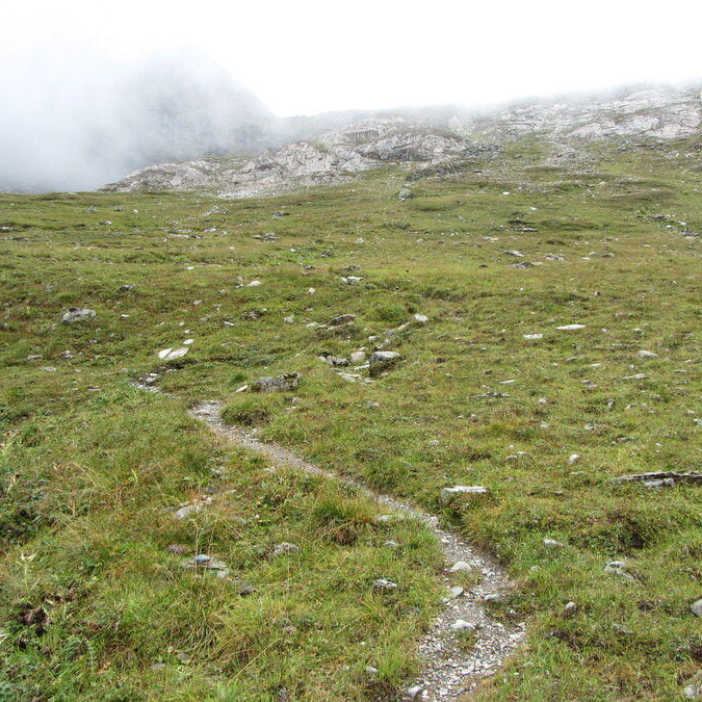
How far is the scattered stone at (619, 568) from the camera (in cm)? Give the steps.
Edges: (604, 567), (633, 576)
Real span ≈ 41.1 cm
Span in pixels = sqrt((633 - 604)^2 + (576 - 567)^2) = 30 px
Focal length ≈ 460 px
Distance from the camera = focal length * real span / span in pixels = 460 * 41.1 / 30 = 630.2 cm
